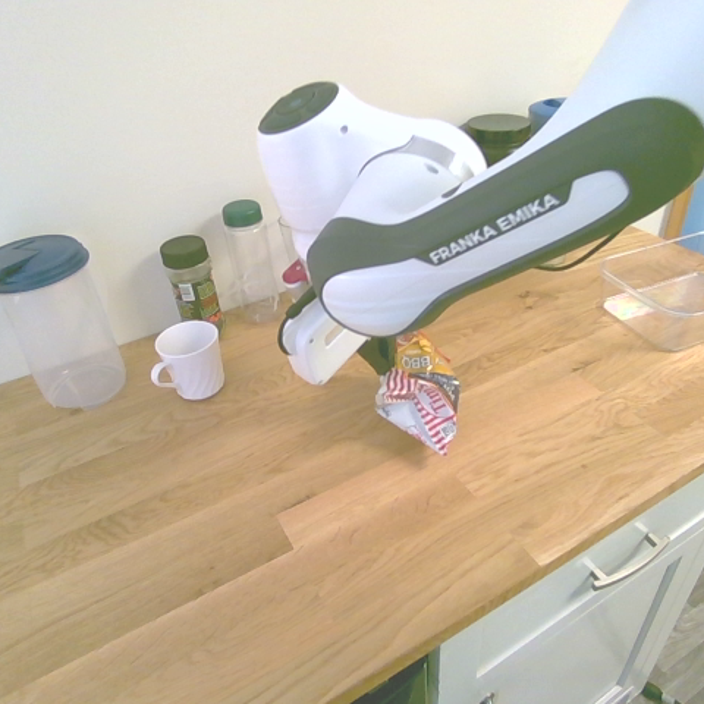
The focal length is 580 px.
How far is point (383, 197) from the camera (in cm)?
38.8
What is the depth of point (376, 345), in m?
0.638
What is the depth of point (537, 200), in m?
0.300
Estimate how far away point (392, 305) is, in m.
0.379
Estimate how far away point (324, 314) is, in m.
0.542
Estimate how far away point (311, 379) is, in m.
0.569
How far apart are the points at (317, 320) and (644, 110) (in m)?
0.332
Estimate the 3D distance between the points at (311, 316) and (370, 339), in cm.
10.2
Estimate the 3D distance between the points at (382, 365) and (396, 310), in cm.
28.7
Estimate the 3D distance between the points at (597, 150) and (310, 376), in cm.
35.3
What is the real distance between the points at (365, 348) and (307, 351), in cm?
10.2
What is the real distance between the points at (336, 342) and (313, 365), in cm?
3.4
